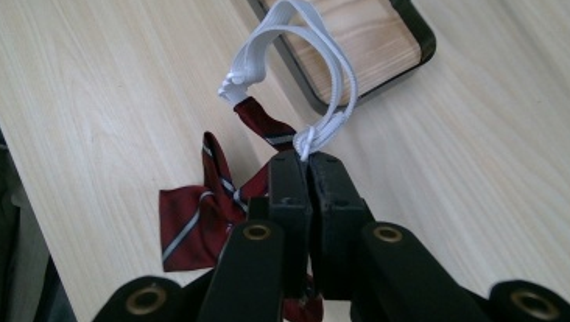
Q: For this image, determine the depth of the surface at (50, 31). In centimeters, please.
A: 27.2
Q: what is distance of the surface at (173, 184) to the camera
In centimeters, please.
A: 25.9
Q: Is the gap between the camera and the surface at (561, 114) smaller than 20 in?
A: yes
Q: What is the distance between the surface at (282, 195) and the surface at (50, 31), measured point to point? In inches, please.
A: 11.8
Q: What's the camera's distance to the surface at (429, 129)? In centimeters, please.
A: 27.0
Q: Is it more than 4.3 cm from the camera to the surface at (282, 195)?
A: yes
